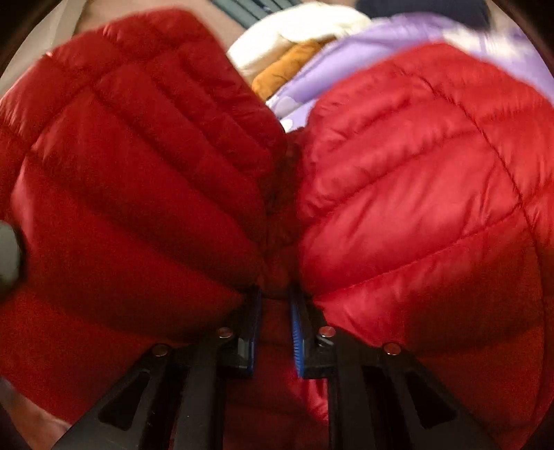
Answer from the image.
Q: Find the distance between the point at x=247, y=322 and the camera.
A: I'd say 9 centimeters.
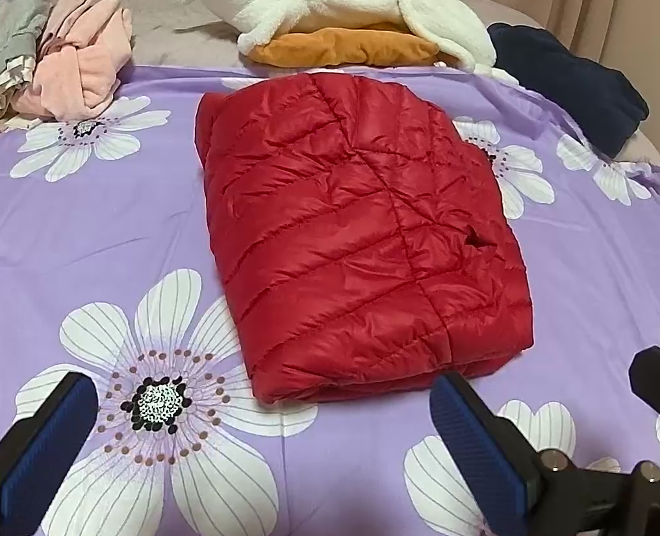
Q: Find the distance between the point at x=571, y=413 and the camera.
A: I'd say 29 centimeters.
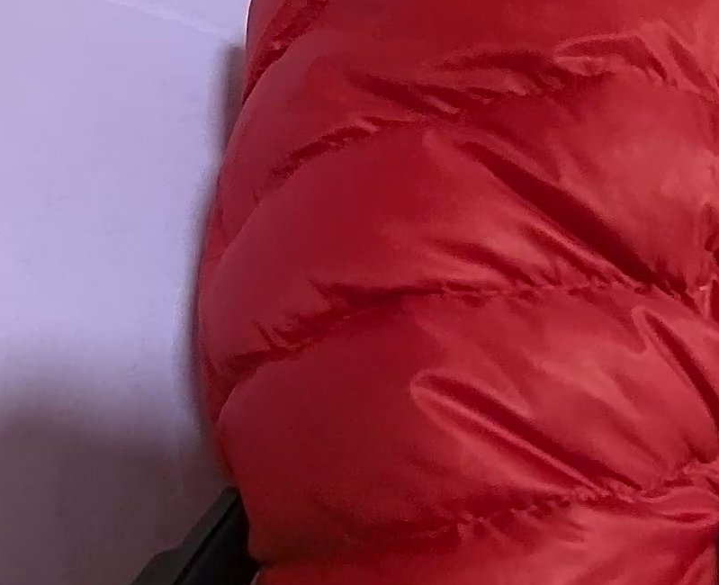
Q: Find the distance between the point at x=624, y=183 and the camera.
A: I'd say 7 centimeters.
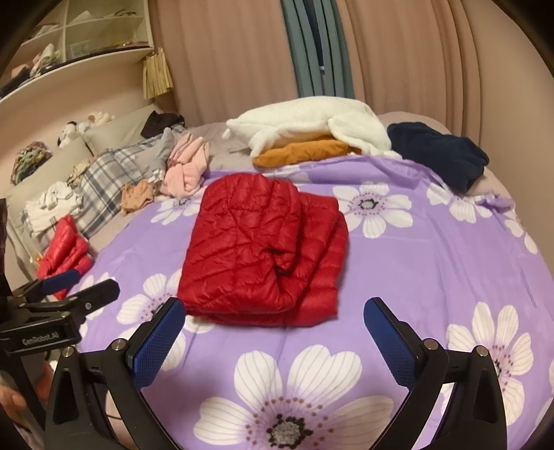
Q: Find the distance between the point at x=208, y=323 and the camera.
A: I'd say 31 centimeters.
